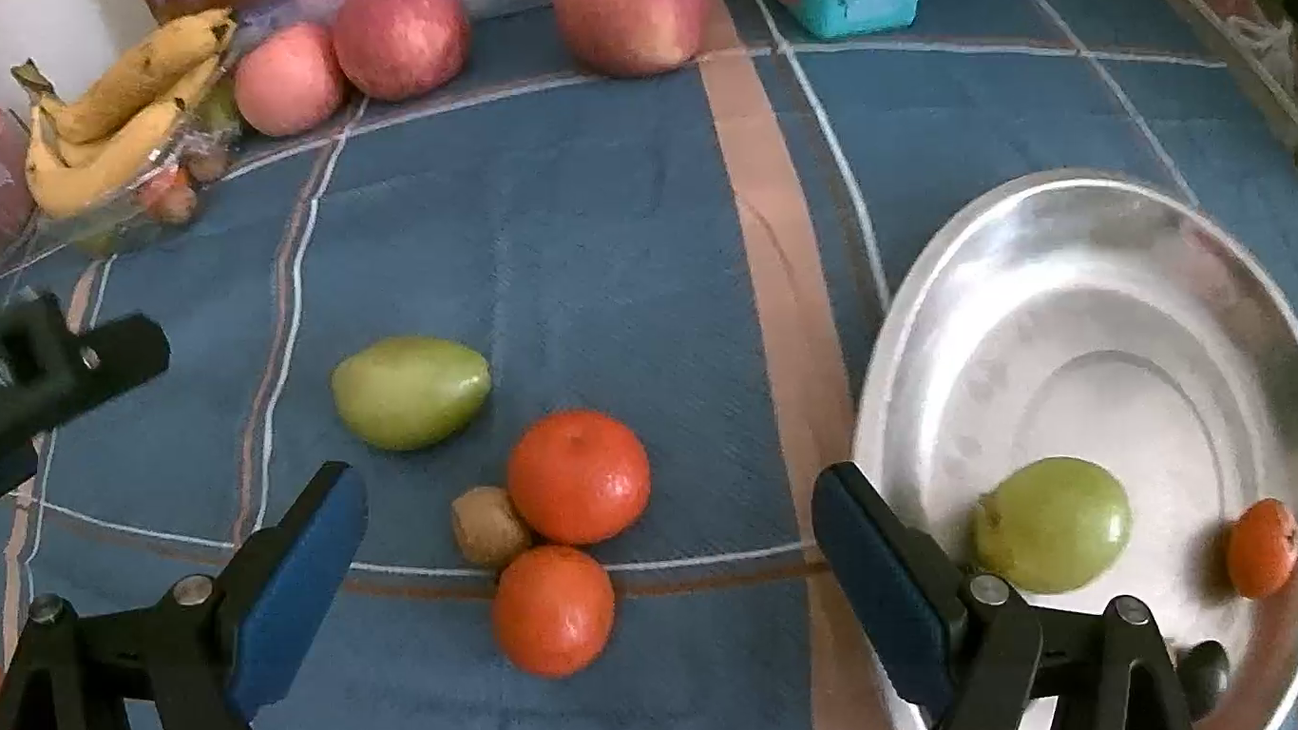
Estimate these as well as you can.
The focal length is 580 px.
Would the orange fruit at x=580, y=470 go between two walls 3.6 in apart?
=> yes
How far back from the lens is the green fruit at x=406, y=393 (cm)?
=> 17 cm
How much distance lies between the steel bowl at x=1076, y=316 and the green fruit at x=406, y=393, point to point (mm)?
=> 241 mm
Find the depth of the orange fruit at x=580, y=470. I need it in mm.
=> 150 mm
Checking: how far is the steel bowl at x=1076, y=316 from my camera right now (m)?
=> 0.16 m
